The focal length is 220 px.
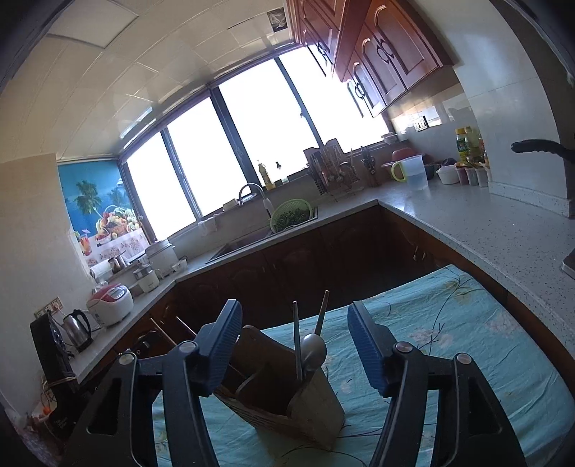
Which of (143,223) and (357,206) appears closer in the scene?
(357,206)

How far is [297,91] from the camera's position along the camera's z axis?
1.572 meters

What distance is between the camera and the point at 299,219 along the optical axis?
1420 millimetres

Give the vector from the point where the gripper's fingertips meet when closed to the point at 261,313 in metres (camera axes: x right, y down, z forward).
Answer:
(-0.206, 0.411, 1.286)

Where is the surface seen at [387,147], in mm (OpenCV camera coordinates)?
(744, -772, 1492)

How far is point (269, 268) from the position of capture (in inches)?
51.28

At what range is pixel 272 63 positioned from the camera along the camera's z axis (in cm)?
149.1

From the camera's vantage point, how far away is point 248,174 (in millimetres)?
1845

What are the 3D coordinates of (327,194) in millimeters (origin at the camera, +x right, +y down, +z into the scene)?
(253, -362, 1519)

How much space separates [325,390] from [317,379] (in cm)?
2.4

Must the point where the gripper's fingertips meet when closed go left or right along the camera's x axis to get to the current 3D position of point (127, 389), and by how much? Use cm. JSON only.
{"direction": "left", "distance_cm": 6.0}

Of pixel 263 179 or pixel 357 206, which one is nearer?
pixel 357 206

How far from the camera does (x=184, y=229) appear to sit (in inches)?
79.10

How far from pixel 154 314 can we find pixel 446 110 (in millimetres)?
2039

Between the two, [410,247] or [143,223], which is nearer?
[410,247]

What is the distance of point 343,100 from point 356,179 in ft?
2.595

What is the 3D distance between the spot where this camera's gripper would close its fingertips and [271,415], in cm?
15.5

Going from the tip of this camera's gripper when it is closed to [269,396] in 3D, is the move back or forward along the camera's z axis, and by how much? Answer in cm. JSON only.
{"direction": "forward", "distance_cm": 8.8}

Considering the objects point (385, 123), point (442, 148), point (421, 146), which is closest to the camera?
point (442, 148)

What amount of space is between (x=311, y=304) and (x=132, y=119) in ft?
7.454

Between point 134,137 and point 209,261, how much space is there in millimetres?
1787

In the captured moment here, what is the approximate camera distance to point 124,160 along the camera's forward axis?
184.4 cm

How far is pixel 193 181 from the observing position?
193.6cm

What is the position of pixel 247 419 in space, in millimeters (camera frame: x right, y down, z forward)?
(-65, 252, 244)

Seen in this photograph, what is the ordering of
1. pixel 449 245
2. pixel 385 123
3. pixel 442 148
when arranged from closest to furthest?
pixel 449 245 < pixel 442 148 < pixel 385 123

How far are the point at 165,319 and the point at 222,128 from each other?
1640 millimetres

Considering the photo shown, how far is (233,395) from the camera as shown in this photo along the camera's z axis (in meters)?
0.226
